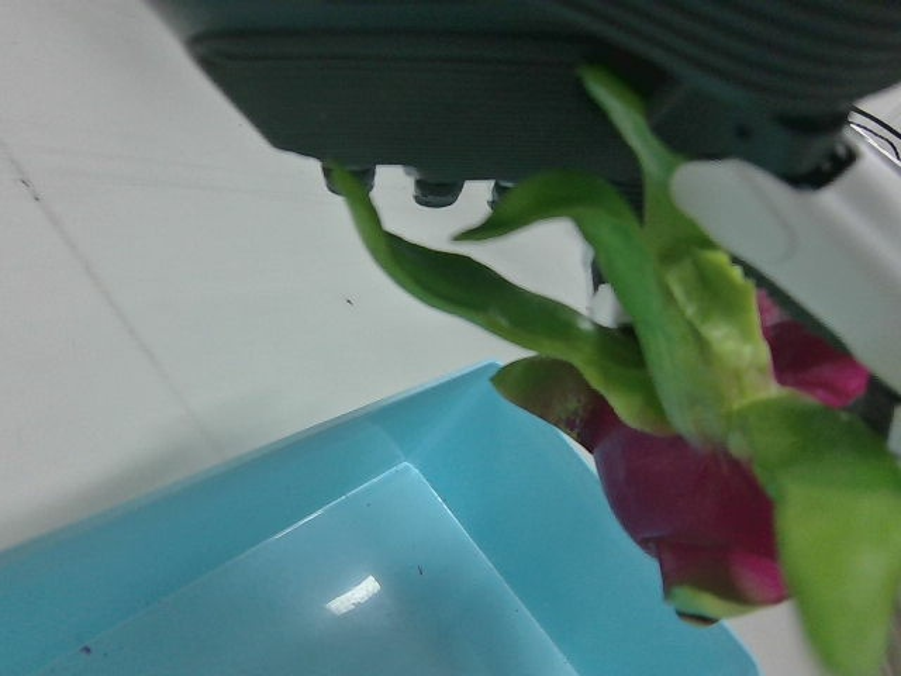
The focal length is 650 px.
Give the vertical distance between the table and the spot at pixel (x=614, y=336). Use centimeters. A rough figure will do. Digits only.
24

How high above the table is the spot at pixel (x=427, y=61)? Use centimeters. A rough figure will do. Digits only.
27

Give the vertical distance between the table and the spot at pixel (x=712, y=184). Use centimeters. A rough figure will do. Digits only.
28

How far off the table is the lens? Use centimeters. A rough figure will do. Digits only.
28

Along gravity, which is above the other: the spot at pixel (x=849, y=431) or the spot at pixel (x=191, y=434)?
spot at pixel (x=849, y=431)

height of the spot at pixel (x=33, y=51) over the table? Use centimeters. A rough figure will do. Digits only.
0

